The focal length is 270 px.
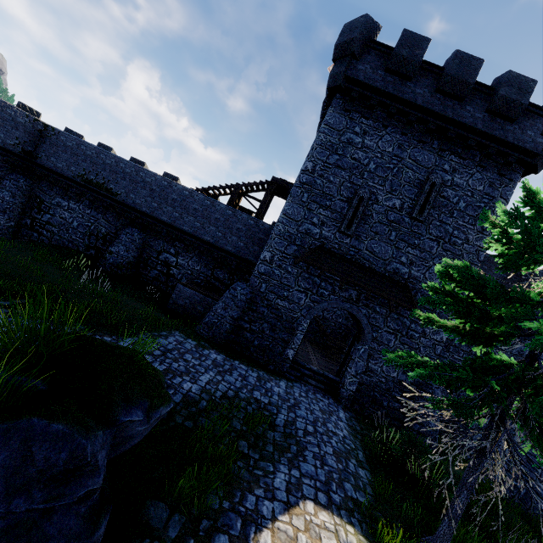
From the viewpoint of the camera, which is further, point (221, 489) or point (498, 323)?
point (498, 323)

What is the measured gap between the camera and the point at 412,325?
13.1 meters

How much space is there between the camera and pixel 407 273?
13.2 meters

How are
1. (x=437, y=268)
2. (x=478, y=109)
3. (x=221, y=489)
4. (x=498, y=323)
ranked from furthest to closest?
(x=478, y=109)
(x=437, y=268)
(x=498, y=323)
(x=221, y=489)

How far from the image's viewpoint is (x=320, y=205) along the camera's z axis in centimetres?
1347

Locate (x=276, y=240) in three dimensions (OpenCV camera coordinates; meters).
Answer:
(0.23, -1.54, 13.54)

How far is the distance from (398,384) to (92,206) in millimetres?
20765

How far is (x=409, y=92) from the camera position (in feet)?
42.3

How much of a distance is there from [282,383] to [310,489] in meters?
5.54

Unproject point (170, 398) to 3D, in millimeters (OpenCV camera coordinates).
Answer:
(-1922, 2425, 5191)

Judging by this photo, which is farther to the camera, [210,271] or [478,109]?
[210,271]

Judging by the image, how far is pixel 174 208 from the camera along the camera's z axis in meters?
17.0

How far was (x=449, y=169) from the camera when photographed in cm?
1319

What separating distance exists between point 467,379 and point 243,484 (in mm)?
4817

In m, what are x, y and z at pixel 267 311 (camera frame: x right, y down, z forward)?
(-0.19, 1.98, 13.36)

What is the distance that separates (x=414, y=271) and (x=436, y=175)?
4.74 meters

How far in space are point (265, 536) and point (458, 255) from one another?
13.5m

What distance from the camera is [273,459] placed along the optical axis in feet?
22.0

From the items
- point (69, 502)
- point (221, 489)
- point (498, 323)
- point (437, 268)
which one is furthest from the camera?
point (437, 268)

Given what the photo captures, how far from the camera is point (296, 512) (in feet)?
17.2

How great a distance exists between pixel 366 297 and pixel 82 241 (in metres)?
17.8

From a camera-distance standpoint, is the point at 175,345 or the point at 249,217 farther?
the point at 249,217

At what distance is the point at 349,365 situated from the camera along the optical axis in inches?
541
